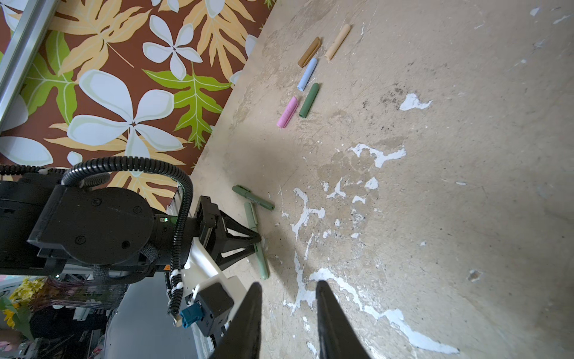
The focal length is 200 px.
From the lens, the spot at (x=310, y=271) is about 25.2 centimeters away.
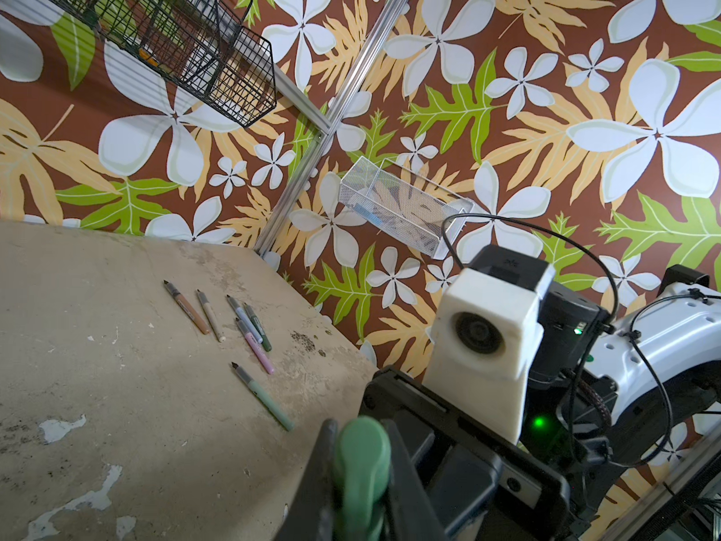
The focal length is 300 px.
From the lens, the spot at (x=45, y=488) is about 22.2 centimeters away.
